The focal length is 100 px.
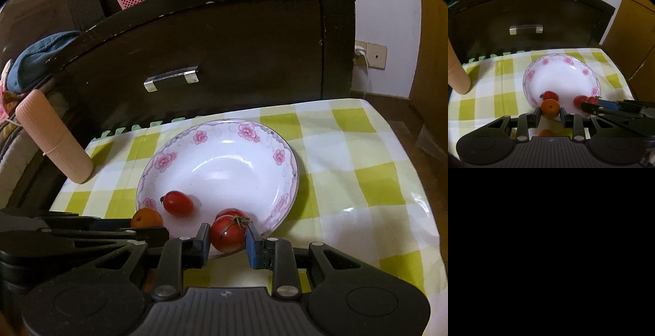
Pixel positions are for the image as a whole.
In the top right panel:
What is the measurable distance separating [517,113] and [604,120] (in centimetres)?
16.9

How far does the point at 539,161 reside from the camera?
0.039 meters

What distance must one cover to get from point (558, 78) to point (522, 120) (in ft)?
0.576

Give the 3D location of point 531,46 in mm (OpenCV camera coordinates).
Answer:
(-64, -132, 285)

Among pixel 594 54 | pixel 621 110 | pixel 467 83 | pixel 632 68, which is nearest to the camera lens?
pixel 621 110

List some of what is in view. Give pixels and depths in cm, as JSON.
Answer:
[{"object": "small round orange citrus fruit", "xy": [550, 108], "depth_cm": 14.3}, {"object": "white floral-rimmed ceramic bowl", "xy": [562, 77], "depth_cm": 25.0}]

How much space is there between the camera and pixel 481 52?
24.5cm

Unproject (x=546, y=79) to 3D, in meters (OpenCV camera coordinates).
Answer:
(-0.012, -0.020, 0.240)

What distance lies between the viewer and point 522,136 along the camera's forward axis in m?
0.062

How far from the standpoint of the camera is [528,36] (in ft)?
0.833

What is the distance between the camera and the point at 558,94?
0.738 ft

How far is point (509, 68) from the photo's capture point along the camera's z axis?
0.248 meters

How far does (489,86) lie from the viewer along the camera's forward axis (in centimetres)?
21.0

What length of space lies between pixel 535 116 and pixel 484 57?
0.278 metres

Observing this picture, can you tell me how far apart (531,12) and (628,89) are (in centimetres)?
39.7

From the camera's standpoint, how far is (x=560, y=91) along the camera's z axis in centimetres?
23.0

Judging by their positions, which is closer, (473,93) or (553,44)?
(473,93)

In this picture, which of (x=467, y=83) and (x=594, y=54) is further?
(x=594, y=54)
